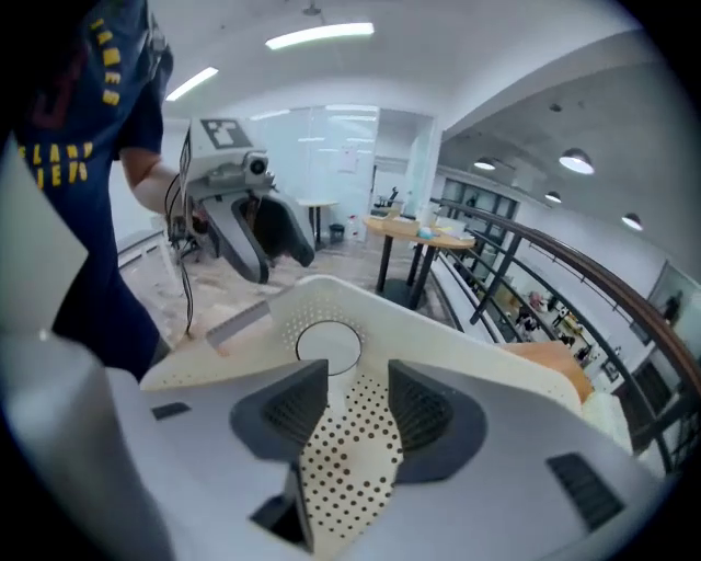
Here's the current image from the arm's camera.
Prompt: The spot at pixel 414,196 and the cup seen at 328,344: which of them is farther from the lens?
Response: the spot at pixel 414,196

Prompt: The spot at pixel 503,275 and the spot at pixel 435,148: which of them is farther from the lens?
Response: the spot at pixel 435,148

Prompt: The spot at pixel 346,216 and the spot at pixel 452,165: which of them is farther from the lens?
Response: the spot at pixel 452,165

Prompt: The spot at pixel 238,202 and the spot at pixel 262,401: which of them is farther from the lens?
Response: the spot at pixel 238,202

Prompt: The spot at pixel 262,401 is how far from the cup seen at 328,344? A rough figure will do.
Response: approx 15 centimeters

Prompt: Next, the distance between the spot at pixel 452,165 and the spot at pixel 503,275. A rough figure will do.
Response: Roughly 439 centimeters.

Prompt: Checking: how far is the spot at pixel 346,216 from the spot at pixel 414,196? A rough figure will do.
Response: 141 centimeters or so.

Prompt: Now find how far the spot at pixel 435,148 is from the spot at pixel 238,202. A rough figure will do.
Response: Around 319 centimeters.

